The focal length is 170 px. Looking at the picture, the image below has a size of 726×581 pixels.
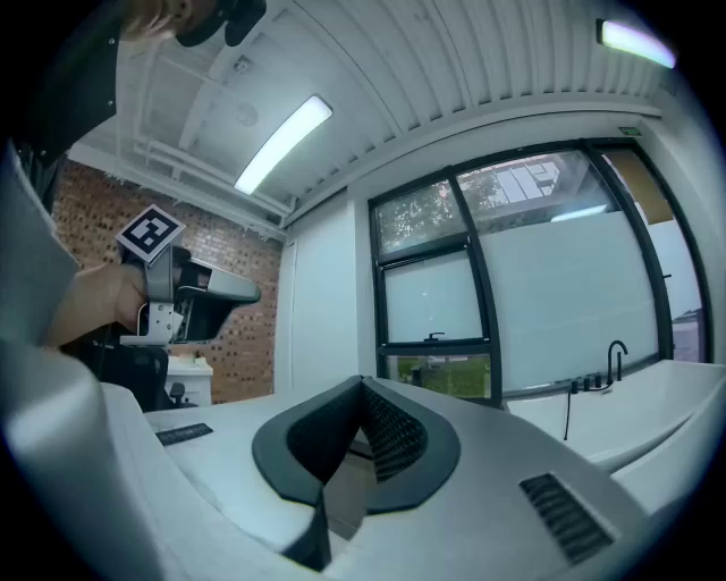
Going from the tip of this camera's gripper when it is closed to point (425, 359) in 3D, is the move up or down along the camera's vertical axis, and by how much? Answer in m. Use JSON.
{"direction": "down", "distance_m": 0.786}

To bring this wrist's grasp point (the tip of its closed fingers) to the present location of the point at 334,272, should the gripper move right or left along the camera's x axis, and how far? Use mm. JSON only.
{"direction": "left", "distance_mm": 431}

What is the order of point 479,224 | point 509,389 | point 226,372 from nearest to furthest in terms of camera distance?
point 509,389 < point 479,224 < point 226,372

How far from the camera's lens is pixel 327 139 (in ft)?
7.291

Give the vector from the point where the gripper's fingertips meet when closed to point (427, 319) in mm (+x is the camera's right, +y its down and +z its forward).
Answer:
(830, 325, 1938)

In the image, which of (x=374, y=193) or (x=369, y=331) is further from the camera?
(x=374, y=193)

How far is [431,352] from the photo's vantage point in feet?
6.063

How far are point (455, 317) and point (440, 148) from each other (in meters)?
2.439

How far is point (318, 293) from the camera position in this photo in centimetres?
293.1

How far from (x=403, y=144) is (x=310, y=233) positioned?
240.7 centimetres

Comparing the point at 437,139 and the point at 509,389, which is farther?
the point at 437,139

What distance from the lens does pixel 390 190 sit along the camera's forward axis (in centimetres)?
278.1

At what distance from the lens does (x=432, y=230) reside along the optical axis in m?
2.249

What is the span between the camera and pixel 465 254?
6.288ft

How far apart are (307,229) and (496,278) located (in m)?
3.507

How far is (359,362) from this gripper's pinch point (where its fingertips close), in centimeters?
212.4

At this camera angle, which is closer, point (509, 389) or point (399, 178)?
point (509, 389)

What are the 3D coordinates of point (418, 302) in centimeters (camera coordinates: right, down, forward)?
(73.8, 17.2, 215.6)

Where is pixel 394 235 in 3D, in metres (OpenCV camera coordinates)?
(0.519, -0.835, 2.586)

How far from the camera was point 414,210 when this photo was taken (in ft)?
8.113

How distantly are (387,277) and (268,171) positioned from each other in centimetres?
240.3

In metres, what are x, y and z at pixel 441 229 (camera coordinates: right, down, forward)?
(1.115, -0.817, 2.175)

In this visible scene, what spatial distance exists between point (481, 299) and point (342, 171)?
9.944ft

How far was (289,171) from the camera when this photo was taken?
2.802 meters

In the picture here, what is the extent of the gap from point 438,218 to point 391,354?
198.0 centimetres

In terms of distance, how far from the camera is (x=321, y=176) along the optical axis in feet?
9.822

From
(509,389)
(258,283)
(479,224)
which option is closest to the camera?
(509,389)
